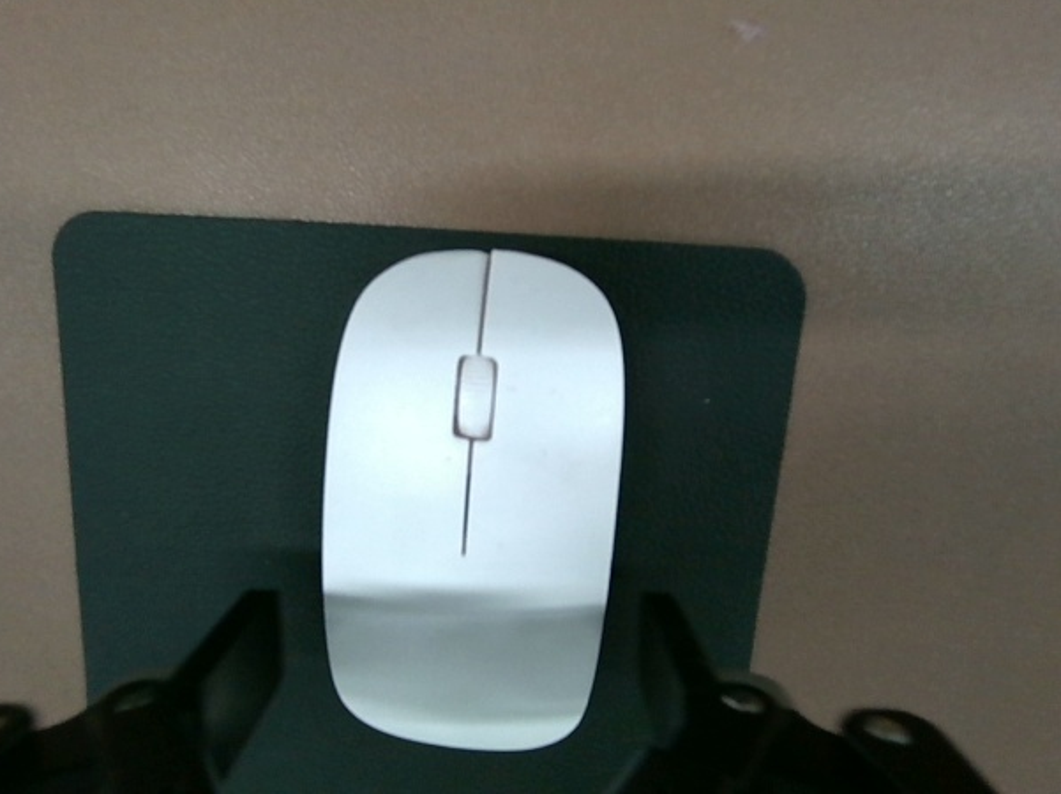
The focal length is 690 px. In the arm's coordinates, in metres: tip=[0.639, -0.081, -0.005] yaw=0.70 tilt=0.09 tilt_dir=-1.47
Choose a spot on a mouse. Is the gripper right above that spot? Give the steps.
Mouse: pixel (470, 503)
Where the gripper would land: (458, 636)
Gap right in the image: about 0.006 m
Gap up in the image: about 0.042 m
Image right, in the arm's axes = (cos(yaw), sin(yaw)) = (cos(0.70), sin(0.70)) = (0.765, 0.644)
Image up, in the arm's axes = (-sin(yaw), cos(yaw)) = (-0.644, 0.765)
Move = gap right * image right + gap up * image up = 0.006 * (0.765, 0.644) + 0.042 * (-0.644, 0.765) = (-0.022, 0.036) m
New position = tip + move = (0.639, -0.081) + (-0.022, 0.036) = (0.617, -0.045) m
Length of the move = sqrt((-0.022)^2 + 0.036^2) = 0.042 m
Lined up (within 0.02 m)? 0.042 >= 0.02, so no
